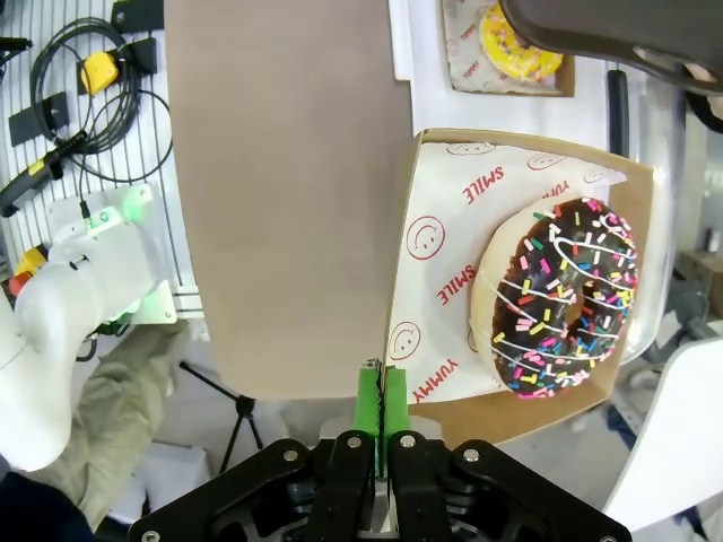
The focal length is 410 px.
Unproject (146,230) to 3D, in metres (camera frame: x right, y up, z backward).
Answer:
(-0.349, 0.080, -0.596)

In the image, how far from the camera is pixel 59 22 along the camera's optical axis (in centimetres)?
45.2

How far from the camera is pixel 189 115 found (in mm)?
407

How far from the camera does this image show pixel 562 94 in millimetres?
374

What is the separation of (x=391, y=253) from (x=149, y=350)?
103.7cm

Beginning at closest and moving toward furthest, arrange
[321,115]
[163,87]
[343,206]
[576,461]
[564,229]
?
[564,229] < [321,115] < [343,206] < [163,87] < [576,461]

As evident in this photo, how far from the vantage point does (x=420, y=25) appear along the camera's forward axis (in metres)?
0.366

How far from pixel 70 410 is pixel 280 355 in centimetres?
28.0

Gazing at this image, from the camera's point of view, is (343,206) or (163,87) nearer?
(343,206)

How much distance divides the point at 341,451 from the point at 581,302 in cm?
11.8

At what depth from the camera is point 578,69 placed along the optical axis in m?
0.380

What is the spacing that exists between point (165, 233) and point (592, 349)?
0.620 m

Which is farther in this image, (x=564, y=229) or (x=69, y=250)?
(x=69, y=250)

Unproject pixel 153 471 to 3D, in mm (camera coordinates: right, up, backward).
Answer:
(-994, -907, -1621)

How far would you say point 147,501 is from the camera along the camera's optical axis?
1459 mm

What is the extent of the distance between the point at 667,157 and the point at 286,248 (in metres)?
0.487

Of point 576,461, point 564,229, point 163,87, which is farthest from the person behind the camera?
point 576,461

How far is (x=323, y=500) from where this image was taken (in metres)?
0.081

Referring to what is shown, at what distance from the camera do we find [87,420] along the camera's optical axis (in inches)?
31.49

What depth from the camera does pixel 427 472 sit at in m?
0.090

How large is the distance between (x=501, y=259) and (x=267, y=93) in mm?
352

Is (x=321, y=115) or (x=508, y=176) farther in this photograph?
(x=321, y=115)

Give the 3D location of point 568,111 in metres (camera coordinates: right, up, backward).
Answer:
(0.236, 0.193, -0.400)
